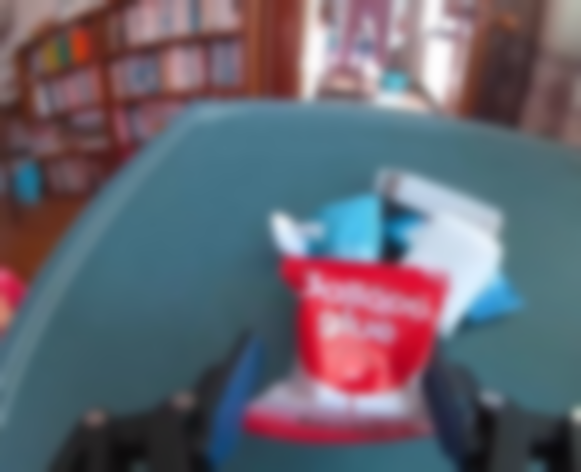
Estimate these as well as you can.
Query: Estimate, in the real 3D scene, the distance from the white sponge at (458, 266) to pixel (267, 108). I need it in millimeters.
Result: 395
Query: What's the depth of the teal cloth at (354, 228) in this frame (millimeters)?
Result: 190
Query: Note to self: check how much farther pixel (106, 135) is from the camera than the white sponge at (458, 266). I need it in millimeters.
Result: 1322
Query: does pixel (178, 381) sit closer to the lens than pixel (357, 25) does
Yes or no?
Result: Yes
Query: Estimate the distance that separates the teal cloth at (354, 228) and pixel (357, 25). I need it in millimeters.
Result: 2725
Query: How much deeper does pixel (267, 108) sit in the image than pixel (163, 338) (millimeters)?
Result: 284
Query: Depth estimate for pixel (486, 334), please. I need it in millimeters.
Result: 171
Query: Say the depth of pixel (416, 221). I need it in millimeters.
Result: 225
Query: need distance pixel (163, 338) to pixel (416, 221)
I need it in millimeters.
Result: 192
